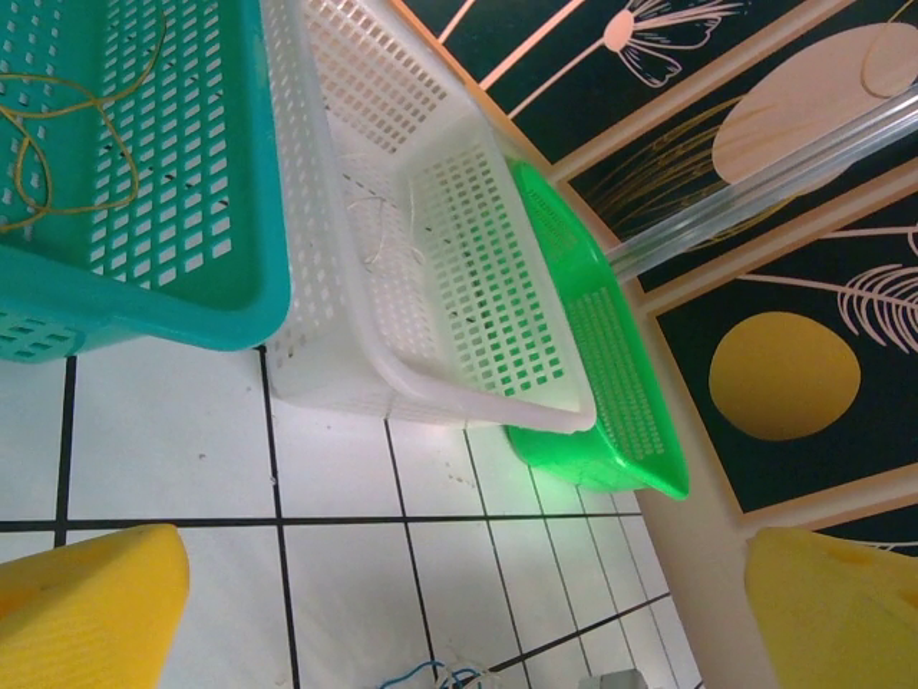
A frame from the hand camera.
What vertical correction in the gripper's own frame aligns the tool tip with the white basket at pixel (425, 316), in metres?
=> down by 0.122
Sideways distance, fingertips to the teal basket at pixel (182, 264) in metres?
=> left by 0.108
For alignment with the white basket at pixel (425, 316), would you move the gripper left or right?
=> left
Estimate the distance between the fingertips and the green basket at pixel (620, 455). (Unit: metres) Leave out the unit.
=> 0.398
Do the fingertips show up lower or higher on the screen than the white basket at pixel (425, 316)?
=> lower
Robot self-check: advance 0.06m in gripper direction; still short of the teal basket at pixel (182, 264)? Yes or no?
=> yes
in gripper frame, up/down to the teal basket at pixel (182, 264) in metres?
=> up by 0.004
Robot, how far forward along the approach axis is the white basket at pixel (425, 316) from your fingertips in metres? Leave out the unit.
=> 0.383
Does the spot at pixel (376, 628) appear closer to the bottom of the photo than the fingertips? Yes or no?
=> yes
